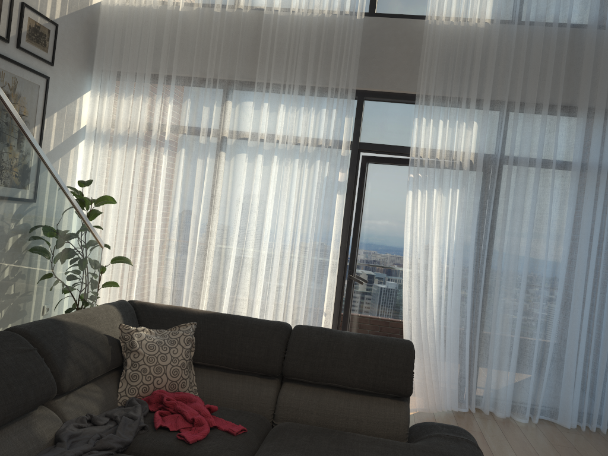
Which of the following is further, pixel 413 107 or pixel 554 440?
pixel 413 107

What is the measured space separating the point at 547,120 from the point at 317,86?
6.01 ft

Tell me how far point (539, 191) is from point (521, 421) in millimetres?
1762

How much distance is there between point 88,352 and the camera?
2.27 metres

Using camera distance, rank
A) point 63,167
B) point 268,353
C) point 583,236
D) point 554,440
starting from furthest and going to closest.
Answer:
point 63,167
point 583,236
point 554,440
point 268,353

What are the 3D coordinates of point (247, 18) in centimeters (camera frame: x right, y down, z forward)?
(-48, -178, 447)

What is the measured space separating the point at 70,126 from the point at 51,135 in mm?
265

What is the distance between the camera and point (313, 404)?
2545mm

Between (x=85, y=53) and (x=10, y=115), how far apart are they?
2.71 meters

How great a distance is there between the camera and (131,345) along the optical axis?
248 centimetres

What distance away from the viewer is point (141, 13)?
4.53 metres

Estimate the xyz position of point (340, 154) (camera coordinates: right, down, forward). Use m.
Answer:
(0.30, -0.61, 4.39)

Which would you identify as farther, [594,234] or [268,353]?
[594,234]

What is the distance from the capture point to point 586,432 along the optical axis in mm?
3961

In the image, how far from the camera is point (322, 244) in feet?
13.9

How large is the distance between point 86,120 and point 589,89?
4.13 m

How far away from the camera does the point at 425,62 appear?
4.14 metres

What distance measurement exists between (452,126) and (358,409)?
2.46 m

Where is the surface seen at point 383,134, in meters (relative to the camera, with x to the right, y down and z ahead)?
(0.68, -0.80, 4.51)

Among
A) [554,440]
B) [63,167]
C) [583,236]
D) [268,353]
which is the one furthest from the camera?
[63,167]

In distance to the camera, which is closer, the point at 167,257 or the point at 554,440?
the point at 554,440

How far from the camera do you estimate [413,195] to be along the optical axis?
410cm

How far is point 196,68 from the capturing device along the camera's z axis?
443cm
